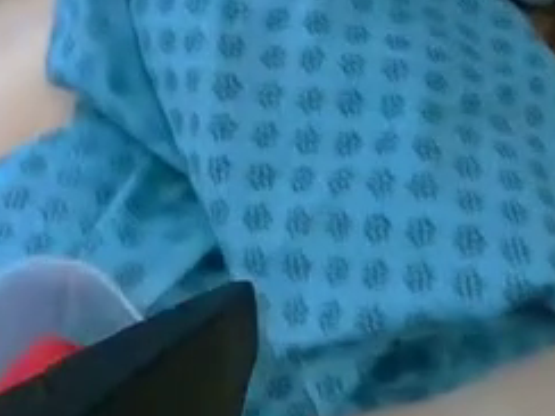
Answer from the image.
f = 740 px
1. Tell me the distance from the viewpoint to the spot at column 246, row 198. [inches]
10.4
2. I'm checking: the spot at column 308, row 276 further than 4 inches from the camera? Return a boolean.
True
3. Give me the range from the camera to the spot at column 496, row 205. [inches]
9.3
